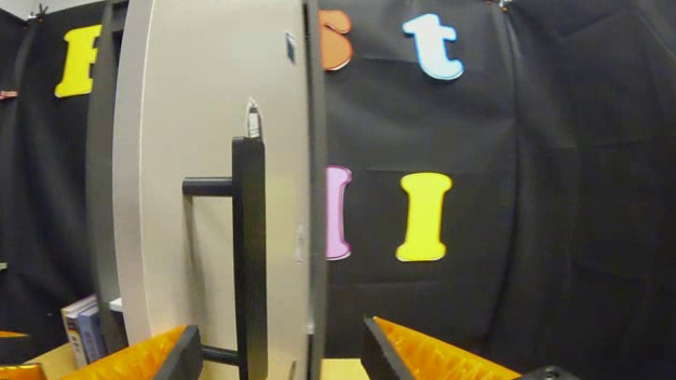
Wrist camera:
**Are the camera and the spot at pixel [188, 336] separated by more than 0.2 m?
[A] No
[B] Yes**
A

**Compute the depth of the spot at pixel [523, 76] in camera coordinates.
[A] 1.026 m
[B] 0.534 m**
A

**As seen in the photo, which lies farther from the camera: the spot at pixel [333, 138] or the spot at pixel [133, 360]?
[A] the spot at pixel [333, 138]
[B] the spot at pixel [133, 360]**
A

